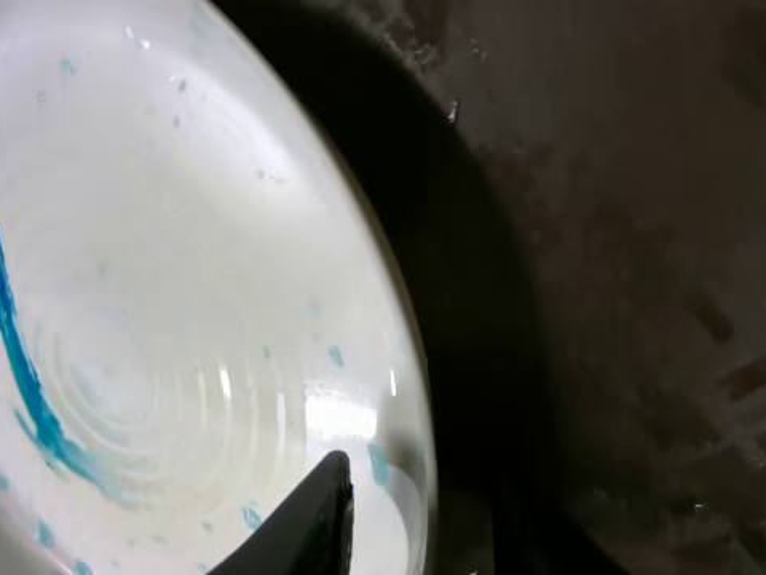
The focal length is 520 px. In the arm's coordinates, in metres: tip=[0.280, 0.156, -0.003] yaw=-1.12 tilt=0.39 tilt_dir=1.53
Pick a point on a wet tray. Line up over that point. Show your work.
Wet tray: pixel (683, 240)
Where the gripper would land: (425, 470)
Gap right in the image ≈ 0.040 m
Gap up in the image ≈ 0.045 m
Image right, in the arm's axes = (cos(yaw), sin(yaw)) = (cos(-1.12), sin(-1.12)) = (0.436, -0.900)
Image up, in the arm's axes = (-sin(yaw), cos(yaw)) = (0.900, 0.436)
Move = gap right × image right + gap up × image up = 0.040 × (0.436, -0.900) + 0.045 × (0.900, 0.436) = (0.058, -0.016) m
Goal = tip + move = (0.280, 0.156) + (0.058, -0.016) = (0.338, 0.140) m
Distance to move = √(0.058² + (-0.016)²) = 0.060 m
Already lined up (within 0.02 m)? 0.060 ≥ 0.02, so no
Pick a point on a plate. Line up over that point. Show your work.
Plate: pixel (157, 320)
Where the gripper would land: (425, 470)
Gap right in the image ≈ -0.066 m
Gap up in the image ≈ 0.021 m
Image right, in the arm's axes = (cos(yaw), sin(yaw)) = (cos(-1.12), sin(-1.12)) = (0.436, -0.900)
Image up, in the arm's axes = (-sin(yaw), cos(yaw)) = (0.900, 0.436)
Move = gap right × image right + gap up × image up = -0.066 × (0.436, -0.900) + 0.021 × (0.900, 0.436) = (-0.010, 0.069) m
Goal = tip + move = (0.280, 0.156) + (-0.010, 0.069) = (0.270, 0.225) m
Distance to move = √((-0.010)² + 0.069²) = 0.070 m
Already lined up (within 0.02 m)? 0.070 ≥ 0.02, so no
